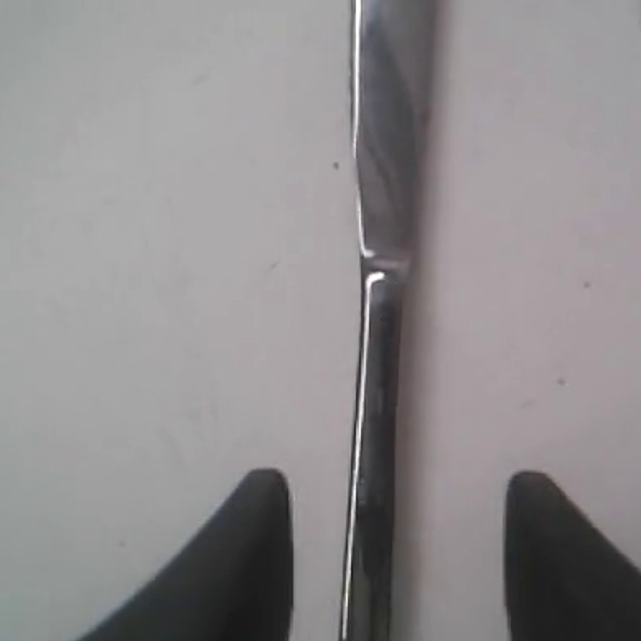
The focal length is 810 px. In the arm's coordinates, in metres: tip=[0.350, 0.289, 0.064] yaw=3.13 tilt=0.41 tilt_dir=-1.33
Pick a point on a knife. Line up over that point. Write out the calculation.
Knife: pixel (394, 32)
Where the gripper would land: (413, 513)
Offset right in the image ≈ -0.006 m
Offset up in the image ≈ 0.108 m
Image right, in the arm's axes = (cos(yaw), sin(yaw)) = (cos(3.13), sin(3.13)) = (-1.000, 0.012)
Image up, in the arm's axes = (-sin(yaw), cos(yaw)) = (-0.012, -1.000)
Move = offset right * image right + offset up * image up = -0.006 * (-1.000, 0.012) + 0.108 * (-0.012, -1.000) = (0.005, -0.108) m
Goal = tip + move = (0.350, 0.289) + (0.005, -0.108) = (0.355, 0.181) m
Length of the move = sqrt(0.005^2 + (-0.108)^2) = 0.108 m
Lined up to begin with (within 0.02 m)? 0.108 >= 0.02, so no
